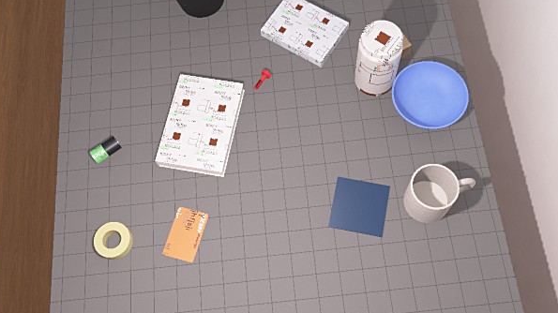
depth of the battery seen at (105, 149)
Options: 221.3 centimetres | 105.3 centimetres | 50.1 centimetres | 465.2 centimetres
Answer: 105.3 centimetres
At what distance from the camera does the tile seen at (359, 206) appear?
Options: 148.9 centimetres | 101.3 centimetres
Answer: 101.3 centimetres
need distance the tile seen at (359, 206) to the battery seen at (105, 149)
Options: 45.3 centimetres | 78.9 centimetres
Answer: 45.3 centimetres
Give the depth of the spot at (334, 20) relative to the camera.
Options: 47.9 centimetres | 31.1 centimetres | 113.1 centimetres | 73.6 centimetres
Answer: 113.1 centimetres
Depth of the box seen at (305, 29) from the viewer?
Options: 112.6 centimetres | 224.3 centimetres
Answer: 112.6 centimetres
Tell me if the spot at (110, 139) is beyond 160 centimetres from the camera.
Options: Yes | No
Answer: No
Please report the distance between the lens and the spot at (373, 216).
Options: 100.5 centimetres | 69.9 centimetres
Answer: 100.5 centimetres
Between the box seen at (305, 29) and the spot at (373, 216), how far is it?
Options: 19.3 centimetres | 37.9 centimetres
Answer: 37.9 centimetres
